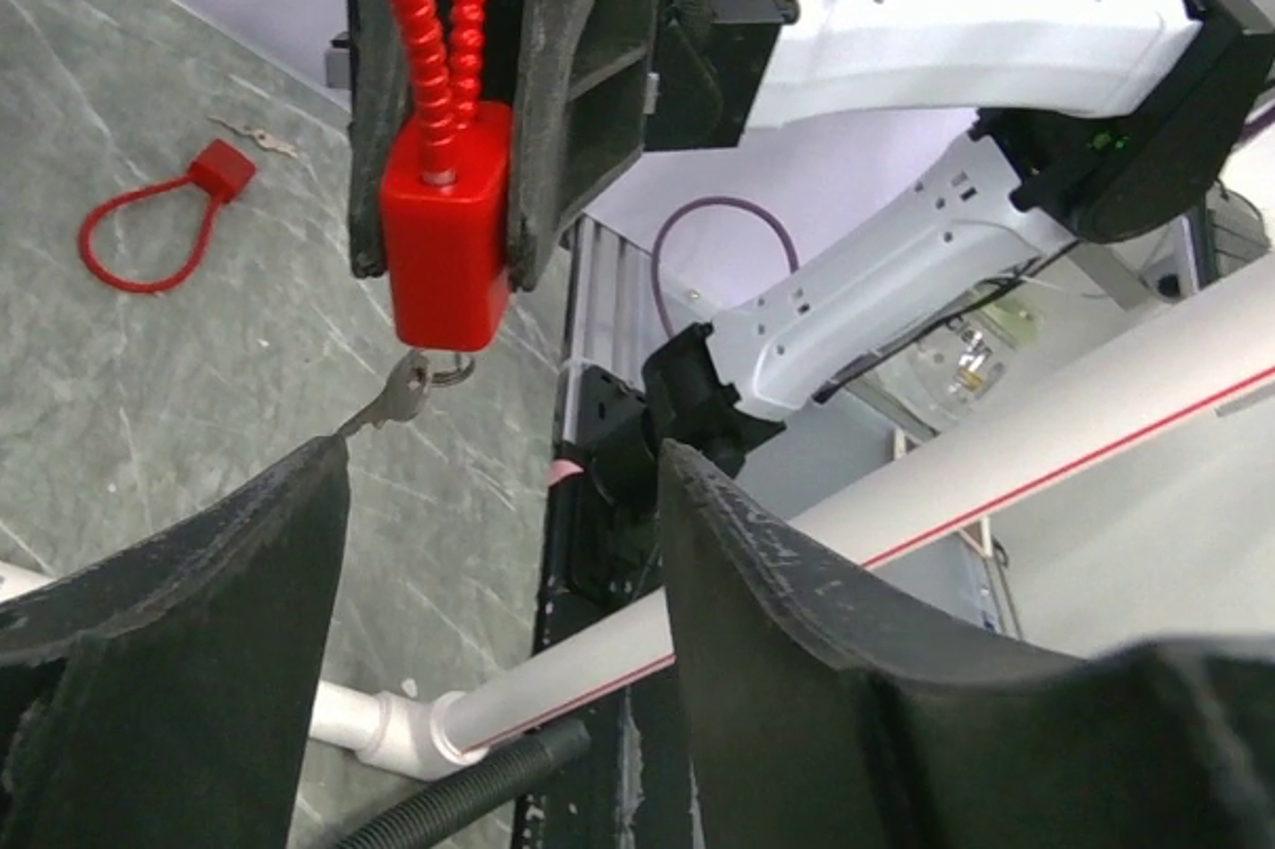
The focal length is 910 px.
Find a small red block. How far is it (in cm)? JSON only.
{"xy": [439, 218], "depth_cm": 13.6}
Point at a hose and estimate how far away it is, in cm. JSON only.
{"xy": [519, 765], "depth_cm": 46.3}
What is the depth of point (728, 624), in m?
0.091
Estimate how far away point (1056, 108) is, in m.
0.376
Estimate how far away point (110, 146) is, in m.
0.563
